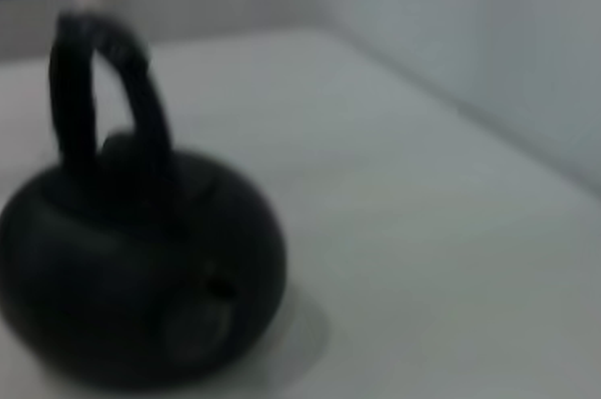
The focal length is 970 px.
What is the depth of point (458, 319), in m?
0.487
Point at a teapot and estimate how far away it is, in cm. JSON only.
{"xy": [136, 280], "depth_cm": 38.9}
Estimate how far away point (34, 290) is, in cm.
40.1
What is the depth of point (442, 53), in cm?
73.6
